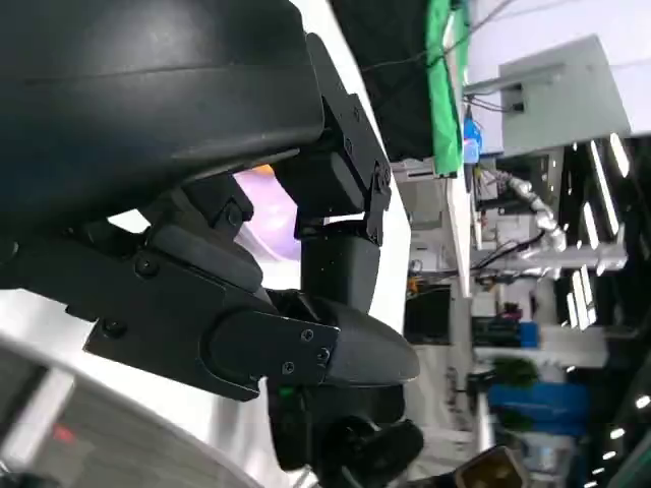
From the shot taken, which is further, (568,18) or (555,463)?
(555,463)

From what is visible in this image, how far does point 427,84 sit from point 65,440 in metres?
1.175

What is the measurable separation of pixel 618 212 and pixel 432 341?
3093 millimetres

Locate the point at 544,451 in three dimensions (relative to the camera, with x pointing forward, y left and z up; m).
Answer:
(4.051, -2.187, -2.123)

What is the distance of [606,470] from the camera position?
3.743 metres

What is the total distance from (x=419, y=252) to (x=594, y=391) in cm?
309.9

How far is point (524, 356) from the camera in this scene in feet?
14.429

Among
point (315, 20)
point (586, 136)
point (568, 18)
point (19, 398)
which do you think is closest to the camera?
point (315, 20)

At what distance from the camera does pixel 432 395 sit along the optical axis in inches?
132.84

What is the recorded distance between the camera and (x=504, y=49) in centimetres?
201.1

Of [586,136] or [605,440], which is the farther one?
[605,440]

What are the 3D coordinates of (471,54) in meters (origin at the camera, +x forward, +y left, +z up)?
(2.044, -0.723, 0.988)

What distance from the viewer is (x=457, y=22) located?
1.096 m

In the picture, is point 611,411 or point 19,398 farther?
point 611,411

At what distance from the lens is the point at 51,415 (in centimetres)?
87.3

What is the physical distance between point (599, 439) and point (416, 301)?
2872mm

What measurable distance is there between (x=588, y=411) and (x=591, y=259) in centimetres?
270.8

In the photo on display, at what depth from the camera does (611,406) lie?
12.928 feet

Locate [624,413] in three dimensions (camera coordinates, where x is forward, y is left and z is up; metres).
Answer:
(3.739, -2.770, -1.594)

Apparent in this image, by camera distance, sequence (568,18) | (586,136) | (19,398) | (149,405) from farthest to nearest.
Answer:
(568,18), (586,136), (19,398), (149,405)

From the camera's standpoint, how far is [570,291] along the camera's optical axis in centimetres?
441.1

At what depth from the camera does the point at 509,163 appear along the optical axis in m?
2.695

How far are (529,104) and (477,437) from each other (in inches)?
72.35
